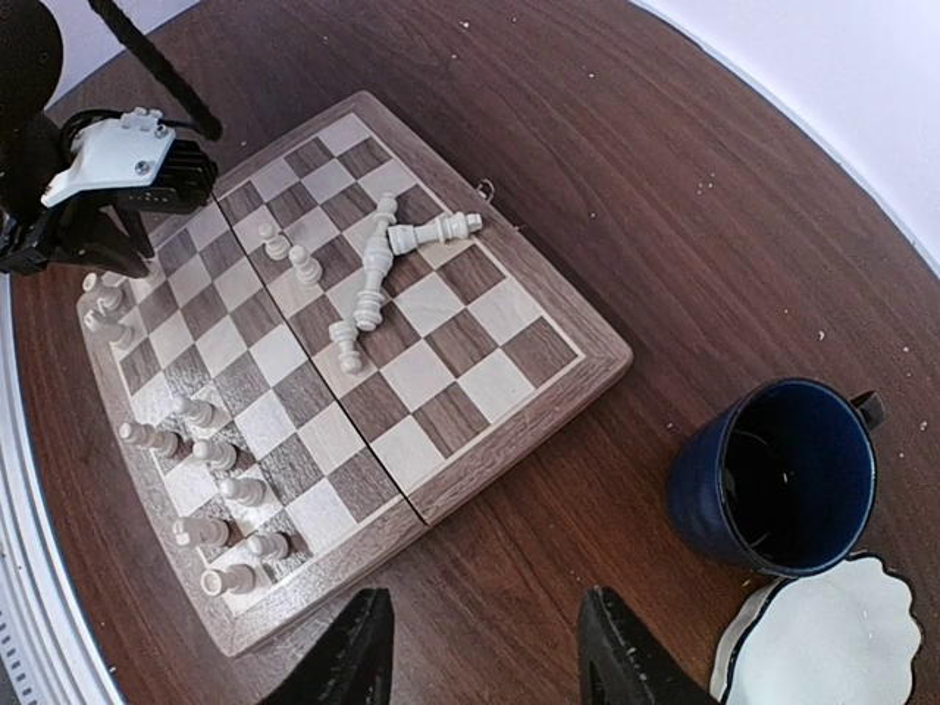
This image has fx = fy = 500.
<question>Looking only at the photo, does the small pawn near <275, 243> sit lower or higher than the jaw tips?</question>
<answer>higher</answer>
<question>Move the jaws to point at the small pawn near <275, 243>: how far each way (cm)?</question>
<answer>left: 13.1, up: 3.0</answer>
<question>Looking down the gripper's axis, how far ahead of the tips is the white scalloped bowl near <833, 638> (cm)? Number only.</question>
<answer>5.9</answer>
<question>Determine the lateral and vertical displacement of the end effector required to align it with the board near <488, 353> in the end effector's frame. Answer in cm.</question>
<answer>right: 0.3, down: 2.3</answer>
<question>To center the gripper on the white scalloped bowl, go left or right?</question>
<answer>right</answer>
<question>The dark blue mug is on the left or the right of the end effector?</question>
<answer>right</answer>
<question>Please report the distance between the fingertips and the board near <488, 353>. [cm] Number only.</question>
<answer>18.3</answer>
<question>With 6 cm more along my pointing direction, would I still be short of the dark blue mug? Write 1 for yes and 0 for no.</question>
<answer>1</answer>
